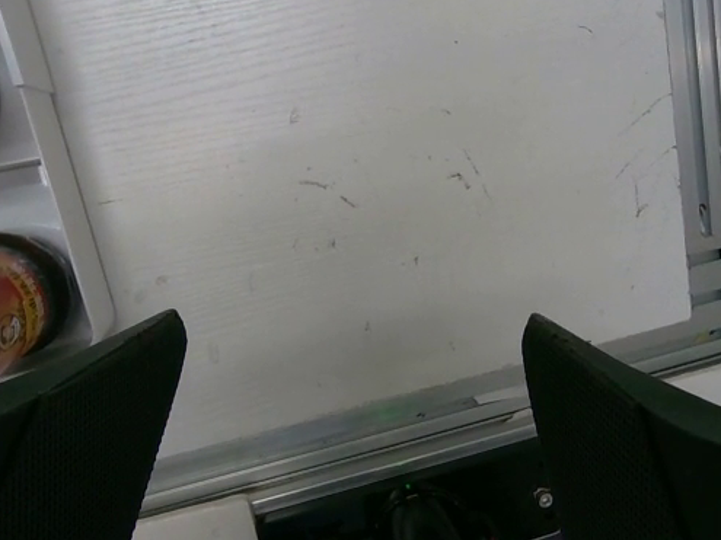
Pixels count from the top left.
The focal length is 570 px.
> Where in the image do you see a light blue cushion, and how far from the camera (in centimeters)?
This photo doesn't show any light blue cushion.
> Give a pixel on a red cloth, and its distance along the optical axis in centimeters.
I'd need a view that shows the red cloth, and this one doesn't.
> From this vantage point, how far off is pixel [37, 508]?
Roughly 8.8 centimeters.
